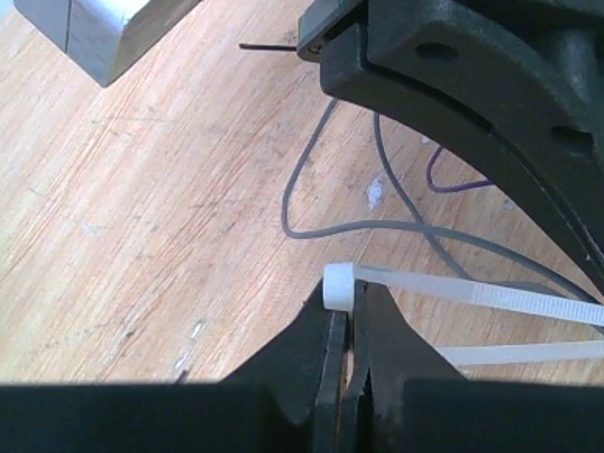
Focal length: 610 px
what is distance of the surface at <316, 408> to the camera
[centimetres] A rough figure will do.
I'd say 7 centimetres.

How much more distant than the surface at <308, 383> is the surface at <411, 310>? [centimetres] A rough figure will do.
It's 16 centimetres deeper.

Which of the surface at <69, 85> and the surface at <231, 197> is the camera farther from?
The surface at <69, 85> is the more distant one.

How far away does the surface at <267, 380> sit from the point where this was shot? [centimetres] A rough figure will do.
Roughly 8 centimetres from the viewpoint.

